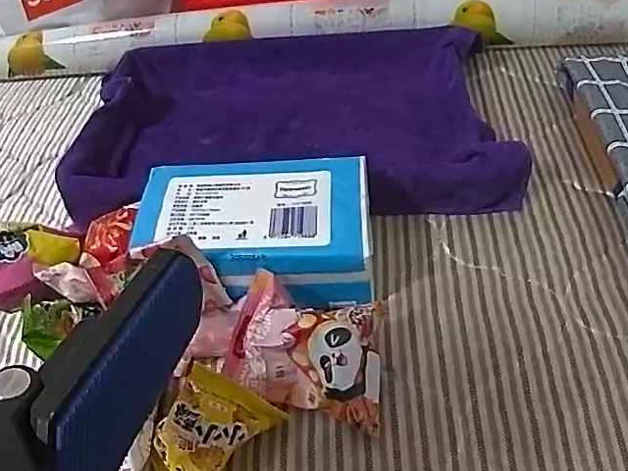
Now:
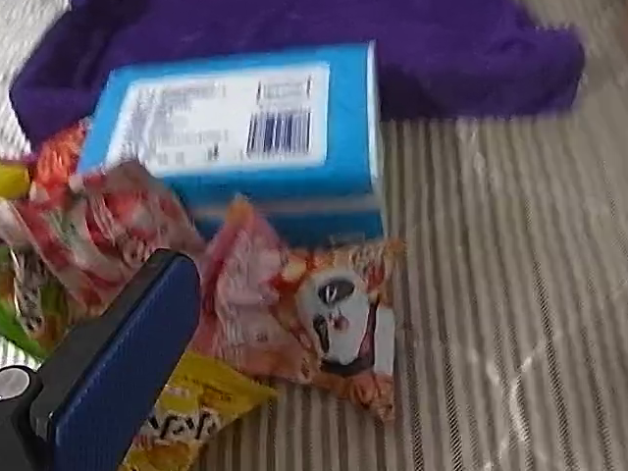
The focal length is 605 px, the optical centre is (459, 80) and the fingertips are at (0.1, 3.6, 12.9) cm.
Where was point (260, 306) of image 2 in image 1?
[280, 348]
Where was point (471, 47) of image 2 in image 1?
[441, 157]
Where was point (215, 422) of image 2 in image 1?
[244, 433]
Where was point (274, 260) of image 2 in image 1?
[290, 316]
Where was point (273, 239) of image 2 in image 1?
[289, 301]
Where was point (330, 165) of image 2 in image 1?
[332, 247]
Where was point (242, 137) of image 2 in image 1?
[264, 224]
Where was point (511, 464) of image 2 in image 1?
out of view
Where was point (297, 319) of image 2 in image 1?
[307, 359]
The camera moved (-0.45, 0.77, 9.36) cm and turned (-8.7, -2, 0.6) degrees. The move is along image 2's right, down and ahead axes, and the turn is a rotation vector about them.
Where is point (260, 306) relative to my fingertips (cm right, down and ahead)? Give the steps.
Match in image 1: (280, 348)
Lens distortion: too large to triangulate
Depth ≈ 22.7 cm
Right of the camera ≈ -8.2 cm
Down from the camera ≈ 9.3 cm
Offset = (right, down, depth) - fingertips = (-8.2, 9.3, 22.7) - (0.1, 3.6, 12.9) = (-8.3, 5.7, 9.8) cm
Would closing now pinch that exact spot? no
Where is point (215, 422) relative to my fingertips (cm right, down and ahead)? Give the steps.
Match in image 1: (244, 433)
Lens distortion: too large to triangulate
Depth ≈ 19.9 cm
Right of the camera ≈ -9.7 cm
Down from the camera ≈ 13.6 cm
Offset = (right, down, depth) - fingertips = (-9.7, 13.6, 19.9) - (0.1, 3.6, 12.9) = (-9.8, 10.0, 7.0) cm
Would closing now pinch that exact spot? no
